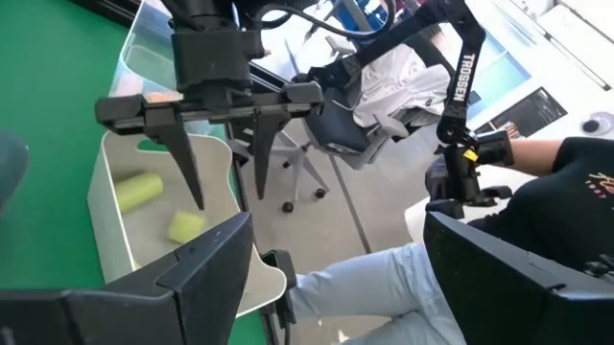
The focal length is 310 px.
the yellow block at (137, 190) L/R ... left
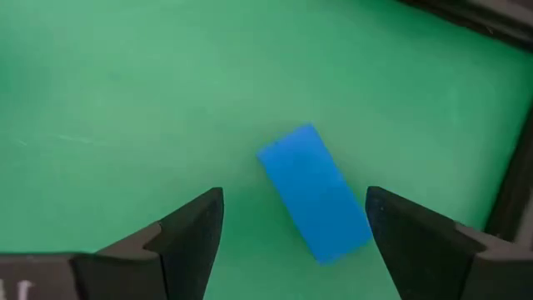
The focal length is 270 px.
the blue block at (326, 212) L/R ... right
